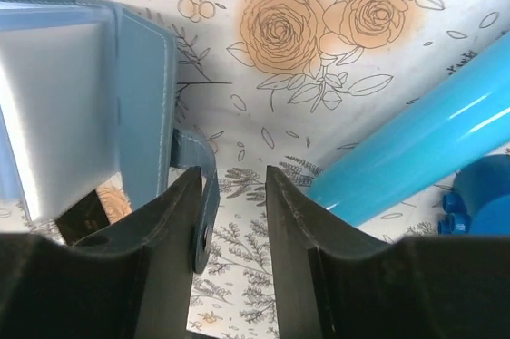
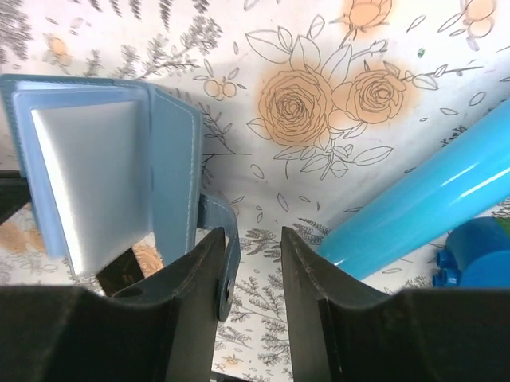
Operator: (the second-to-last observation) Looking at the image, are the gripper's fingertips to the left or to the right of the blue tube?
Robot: Left.
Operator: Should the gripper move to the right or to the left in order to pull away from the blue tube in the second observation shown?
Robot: Left.
